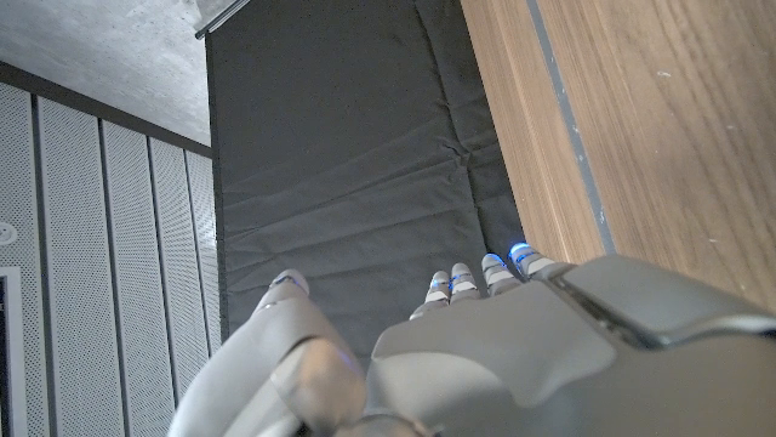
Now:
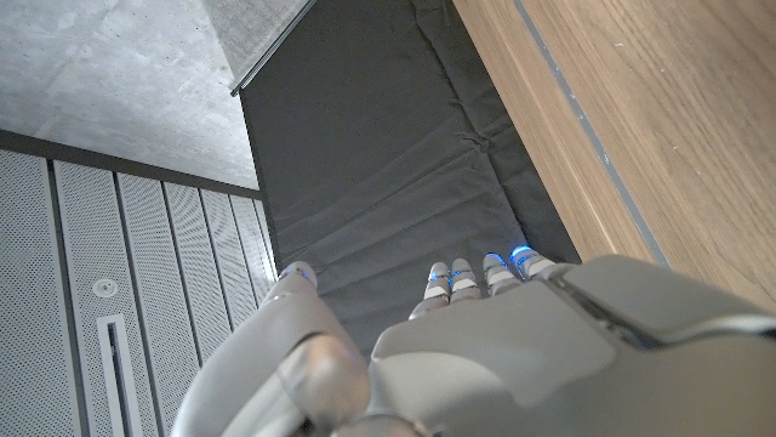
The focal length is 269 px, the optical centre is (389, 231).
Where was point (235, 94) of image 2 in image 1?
[201, 36]
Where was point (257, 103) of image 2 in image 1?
[224, 53]
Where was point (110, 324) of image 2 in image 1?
[1, 278]
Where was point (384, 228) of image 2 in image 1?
[345, 226]
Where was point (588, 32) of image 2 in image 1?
[619, 47]
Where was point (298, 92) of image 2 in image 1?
[273, 51]
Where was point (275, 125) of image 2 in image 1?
[241, 83]
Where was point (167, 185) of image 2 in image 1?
[107, 124]
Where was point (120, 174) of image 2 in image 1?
[42, 99]
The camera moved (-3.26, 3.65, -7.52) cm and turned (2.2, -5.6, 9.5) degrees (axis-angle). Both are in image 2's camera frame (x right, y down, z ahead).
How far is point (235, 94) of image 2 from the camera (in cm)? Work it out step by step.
Same point in image 1: (201, 36)
Lens distortion: small, but non-square pixels can throw off triangulation
Depth ~ 122.8 cm
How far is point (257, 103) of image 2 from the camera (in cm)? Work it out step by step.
Same point in image 1: (224, 53)
Lens distortion: small, but non-square pixels can throw off triangulation
Depth ~ 113.1 cm
